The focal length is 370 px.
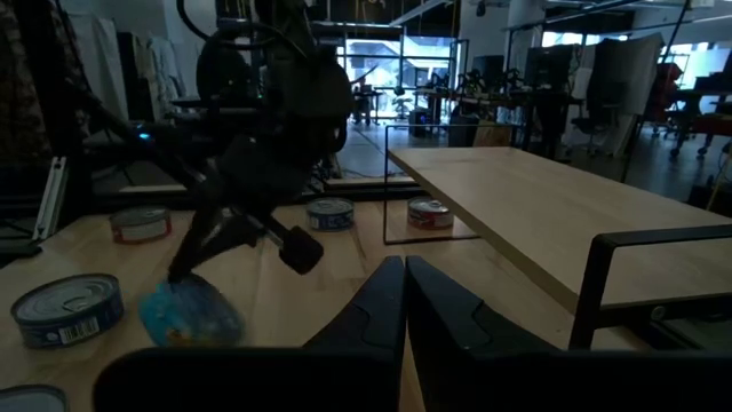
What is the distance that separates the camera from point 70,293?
37.2 centimetres

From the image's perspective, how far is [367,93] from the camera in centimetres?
389.8

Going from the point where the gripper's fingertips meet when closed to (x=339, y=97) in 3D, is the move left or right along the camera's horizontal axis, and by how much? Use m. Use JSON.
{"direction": "left", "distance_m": 0.037}

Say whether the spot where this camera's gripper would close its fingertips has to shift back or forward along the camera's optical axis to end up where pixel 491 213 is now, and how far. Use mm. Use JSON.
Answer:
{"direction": "forward", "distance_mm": 182}

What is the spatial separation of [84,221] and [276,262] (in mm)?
404

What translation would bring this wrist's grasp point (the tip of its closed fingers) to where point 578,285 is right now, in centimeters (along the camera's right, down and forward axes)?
(9.7, 2.1, 8.1)

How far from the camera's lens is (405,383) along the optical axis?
0.968ft

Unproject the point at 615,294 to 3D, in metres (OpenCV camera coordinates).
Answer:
(0.121, 0.042, 0.180)

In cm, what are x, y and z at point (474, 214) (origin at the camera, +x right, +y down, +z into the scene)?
(8.1, 0.5, 28.7)

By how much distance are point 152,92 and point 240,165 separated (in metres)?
3.24

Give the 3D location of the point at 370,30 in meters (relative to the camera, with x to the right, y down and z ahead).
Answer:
(0.008, -1.874, 3.896)

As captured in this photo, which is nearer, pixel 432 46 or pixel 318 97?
pixel 318 97

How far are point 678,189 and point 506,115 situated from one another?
159.8 centimetres

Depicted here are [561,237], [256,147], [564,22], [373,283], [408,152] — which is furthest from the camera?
[564,22]

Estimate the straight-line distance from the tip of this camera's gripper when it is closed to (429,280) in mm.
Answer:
22

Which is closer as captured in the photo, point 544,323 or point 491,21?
point 544,323

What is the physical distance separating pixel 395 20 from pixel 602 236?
437.0cm

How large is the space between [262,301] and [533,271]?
30.6cm

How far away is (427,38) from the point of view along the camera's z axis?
13.115ft

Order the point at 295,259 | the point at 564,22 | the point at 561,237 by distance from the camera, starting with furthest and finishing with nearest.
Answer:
the point at 564,22 > the point at 295,259 > the point at 561,237

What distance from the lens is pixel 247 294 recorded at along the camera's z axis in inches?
17.00

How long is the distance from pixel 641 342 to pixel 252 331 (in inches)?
15.02

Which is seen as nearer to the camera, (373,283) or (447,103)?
(373,283)

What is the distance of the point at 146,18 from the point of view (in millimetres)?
3222

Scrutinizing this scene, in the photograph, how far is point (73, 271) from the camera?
47.3 cm

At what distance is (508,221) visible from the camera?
276 mm

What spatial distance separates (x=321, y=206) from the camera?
2.087 feet
